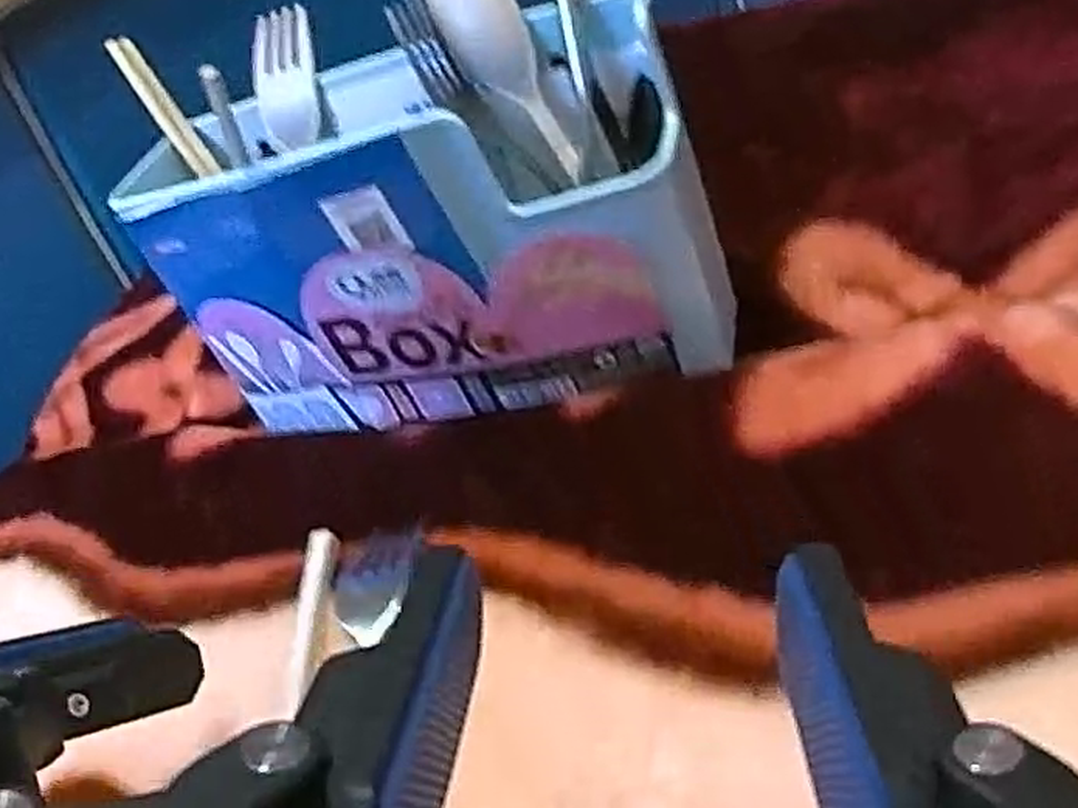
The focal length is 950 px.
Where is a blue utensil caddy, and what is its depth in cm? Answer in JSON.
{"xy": [366, 279], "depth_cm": 28.3}
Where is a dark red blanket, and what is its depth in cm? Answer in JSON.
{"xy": [1055, 369], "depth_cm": 24.1}
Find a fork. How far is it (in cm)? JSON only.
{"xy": [279, 48], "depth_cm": 32.2}
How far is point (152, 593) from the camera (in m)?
0.290
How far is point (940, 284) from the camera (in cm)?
31.4
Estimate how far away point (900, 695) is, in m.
0.087
